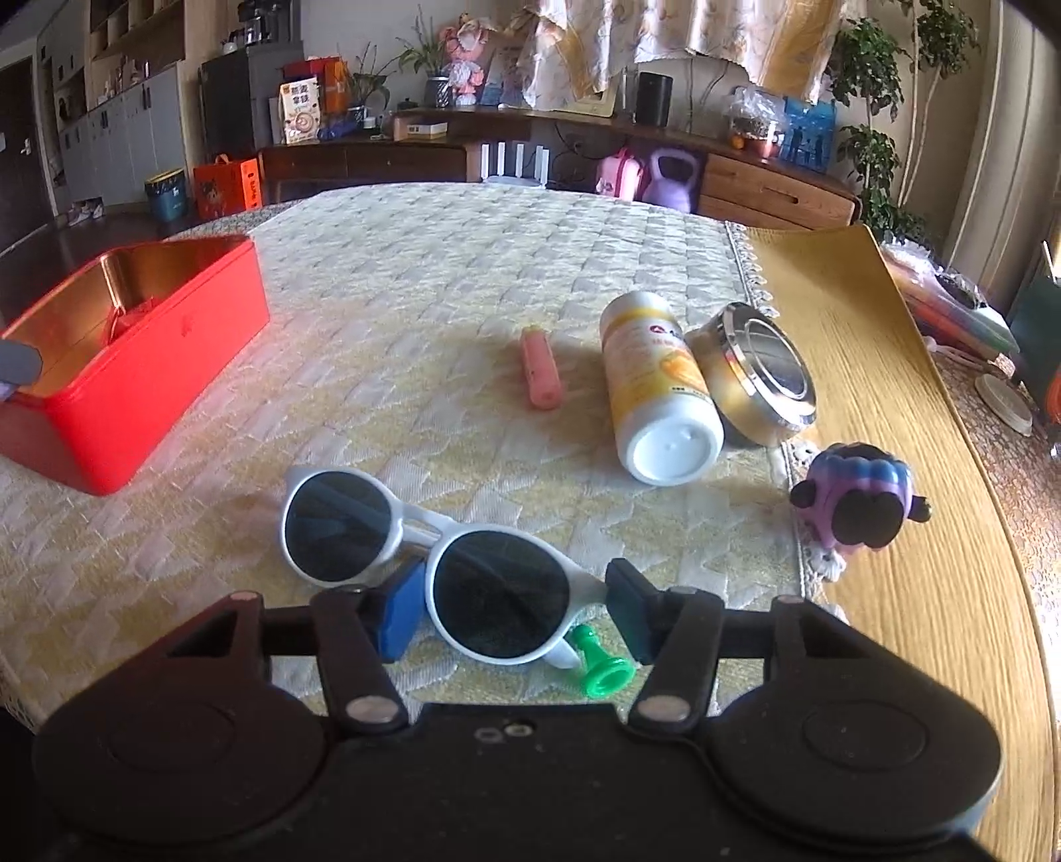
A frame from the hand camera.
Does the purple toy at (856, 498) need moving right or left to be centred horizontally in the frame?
left
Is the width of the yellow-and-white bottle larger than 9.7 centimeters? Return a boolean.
False
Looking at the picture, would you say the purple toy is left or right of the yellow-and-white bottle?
right
